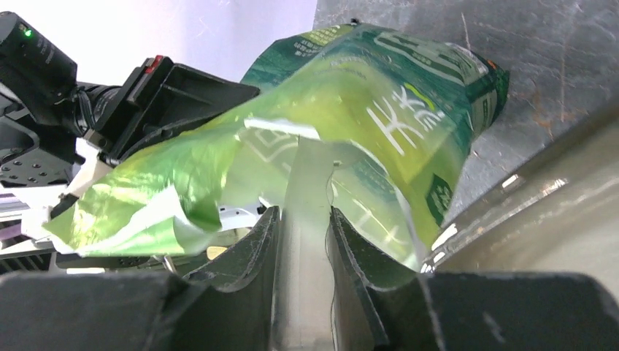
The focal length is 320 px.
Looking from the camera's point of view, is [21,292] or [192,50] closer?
[21,292]

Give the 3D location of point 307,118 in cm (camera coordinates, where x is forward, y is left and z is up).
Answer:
(16.3, 0.0, 3.0)

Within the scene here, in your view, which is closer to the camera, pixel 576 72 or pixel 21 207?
pixel 576 72

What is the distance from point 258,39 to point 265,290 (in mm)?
693

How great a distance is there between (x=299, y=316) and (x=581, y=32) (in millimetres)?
273

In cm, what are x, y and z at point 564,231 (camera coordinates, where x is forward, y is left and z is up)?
(24.3, -20.0, -4.3)

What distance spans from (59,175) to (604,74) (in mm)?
474

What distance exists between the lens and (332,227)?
118mm

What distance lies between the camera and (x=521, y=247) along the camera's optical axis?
0.276 m

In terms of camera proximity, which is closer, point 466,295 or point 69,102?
point 466,295

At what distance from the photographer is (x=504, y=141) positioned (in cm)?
28.4

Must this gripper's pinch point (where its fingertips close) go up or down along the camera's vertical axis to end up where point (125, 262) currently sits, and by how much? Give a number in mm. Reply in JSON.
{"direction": "down", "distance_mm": 125}

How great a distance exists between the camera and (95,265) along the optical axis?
0.485m

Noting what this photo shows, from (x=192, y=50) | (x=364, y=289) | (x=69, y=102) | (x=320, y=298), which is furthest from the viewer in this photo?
(x=192, y=50)

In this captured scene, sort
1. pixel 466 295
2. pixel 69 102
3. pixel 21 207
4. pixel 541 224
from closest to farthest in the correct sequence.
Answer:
pixel 466 295
pixel 541 224
pixel 69 102
pixel 21 207

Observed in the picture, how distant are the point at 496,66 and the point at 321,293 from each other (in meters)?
0.265

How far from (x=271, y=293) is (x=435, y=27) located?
34.6 centimetres

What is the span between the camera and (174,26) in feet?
2.011

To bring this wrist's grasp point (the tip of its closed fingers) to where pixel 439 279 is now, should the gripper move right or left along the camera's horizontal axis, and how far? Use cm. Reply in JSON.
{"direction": "right", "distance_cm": 1.6}

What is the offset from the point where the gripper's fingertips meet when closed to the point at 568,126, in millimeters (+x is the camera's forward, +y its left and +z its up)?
(87, -200, 55)

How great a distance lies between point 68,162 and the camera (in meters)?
0.309

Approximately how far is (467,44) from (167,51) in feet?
1.873

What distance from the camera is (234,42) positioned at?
676mm

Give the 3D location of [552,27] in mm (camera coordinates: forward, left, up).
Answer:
(237, -186, 113)

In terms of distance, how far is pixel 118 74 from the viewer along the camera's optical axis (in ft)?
2.102

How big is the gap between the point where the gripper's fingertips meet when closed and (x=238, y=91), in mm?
151

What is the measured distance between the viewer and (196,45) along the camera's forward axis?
0.653 m
